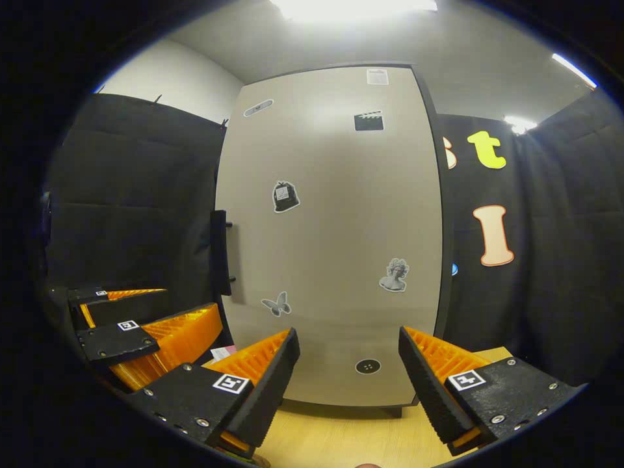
Tell me the distance between the camera and point column 519, row 290. I need it in inches. Tell me briefly.
20.0 inches from the camera.
Measure point column 519, row 290 to point column 170, row 252, straight line. I need it in inches. Tell me briefly.
Looks like 57.4 inches.
Find the real distance, not the image one, between point column 463, row 289 and point column 507, row 233. I need it in inches. Tell me briefly.
I get 14.2 inches.
Camera distance of point column 514, row 190, in inches? Tell me briefly.
It's about 23.7 inches away.
what is distance between point column 465, row 296 and point column 514, row 190
I need it in inches. Tell me briefly.
roughly 25.2 inches
Give me the depth of point column 463, row 289. I need it in inches. Tell me briefly.
25.1 inches or so.
